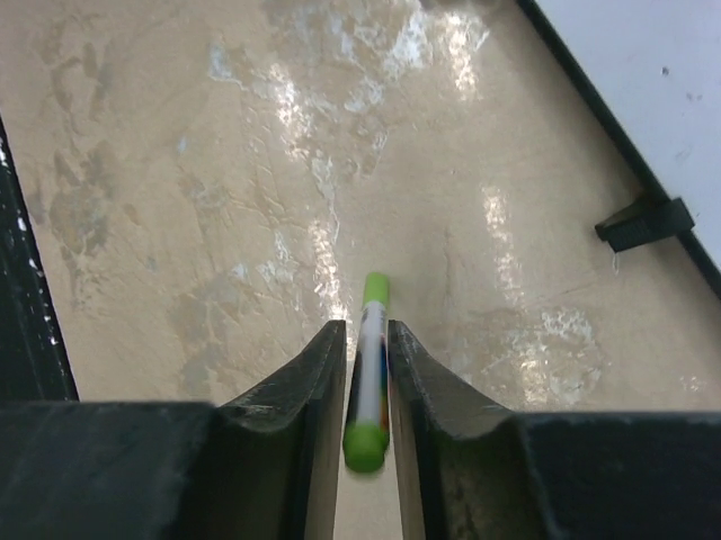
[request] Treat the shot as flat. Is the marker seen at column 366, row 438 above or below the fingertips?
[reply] Below.
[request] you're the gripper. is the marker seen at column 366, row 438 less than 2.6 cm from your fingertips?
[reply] No.
